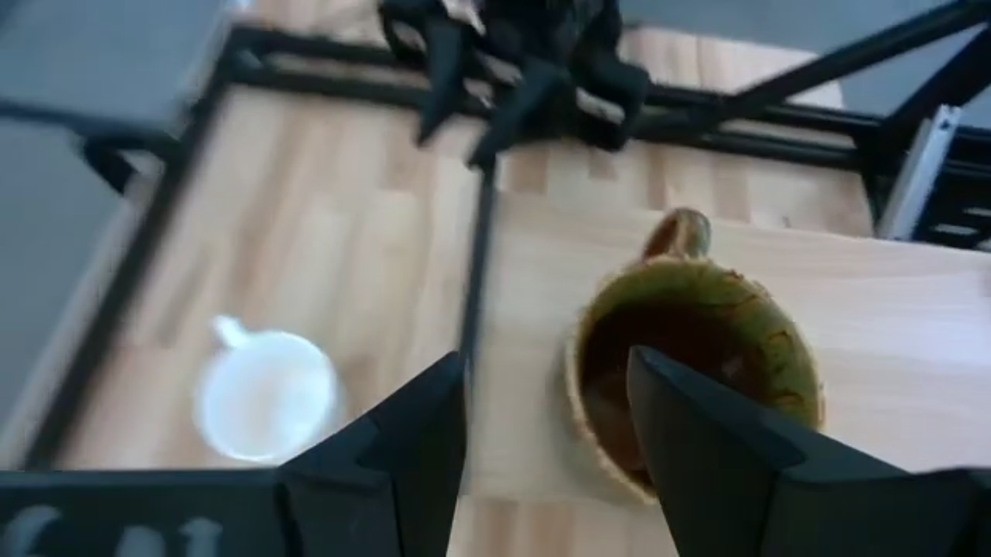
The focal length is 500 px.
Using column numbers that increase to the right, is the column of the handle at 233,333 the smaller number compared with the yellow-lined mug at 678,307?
yes
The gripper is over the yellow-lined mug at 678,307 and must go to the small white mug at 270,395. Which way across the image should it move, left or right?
left
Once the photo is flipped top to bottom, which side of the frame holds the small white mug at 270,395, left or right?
left
